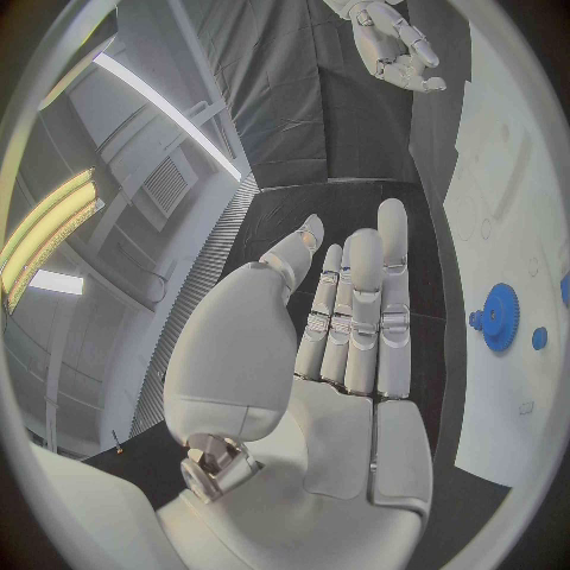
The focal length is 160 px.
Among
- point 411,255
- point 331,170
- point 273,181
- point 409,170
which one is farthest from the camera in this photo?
point 273,181

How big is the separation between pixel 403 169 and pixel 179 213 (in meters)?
2.328

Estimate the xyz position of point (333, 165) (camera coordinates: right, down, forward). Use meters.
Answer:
(0.365, -0.783, 1.145)

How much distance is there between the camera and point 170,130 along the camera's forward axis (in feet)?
3.750

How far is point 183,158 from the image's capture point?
1590mm

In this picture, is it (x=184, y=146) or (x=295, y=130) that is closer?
(x=295, y=130)

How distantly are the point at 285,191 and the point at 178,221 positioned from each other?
1.341m

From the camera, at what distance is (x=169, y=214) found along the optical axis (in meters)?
1.531

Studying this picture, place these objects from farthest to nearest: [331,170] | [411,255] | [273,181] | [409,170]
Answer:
[273,181] → [331,170] → [409,170] → [411,255]

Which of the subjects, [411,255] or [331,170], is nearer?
[411,255]

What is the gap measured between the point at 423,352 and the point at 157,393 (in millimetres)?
1665

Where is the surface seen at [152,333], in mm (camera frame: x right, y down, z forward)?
(-1249, 347, 1159)

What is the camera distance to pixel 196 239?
1537mm

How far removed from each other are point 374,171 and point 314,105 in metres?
0.593

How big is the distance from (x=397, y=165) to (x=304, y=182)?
780 millimetres

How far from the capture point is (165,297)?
1282 mm

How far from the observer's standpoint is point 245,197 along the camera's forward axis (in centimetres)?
160.0

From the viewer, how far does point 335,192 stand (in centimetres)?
113.3

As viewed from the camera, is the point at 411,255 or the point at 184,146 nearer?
the point at 411,255

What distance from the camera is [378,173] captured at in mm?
1016

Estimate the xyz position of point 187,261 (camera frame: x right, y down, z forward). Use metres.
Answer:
(-1.000, -0.194, 1.412)

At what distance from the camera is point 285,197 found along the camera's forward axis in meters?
1.318

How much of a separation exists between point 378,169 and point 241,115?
1.159 meters
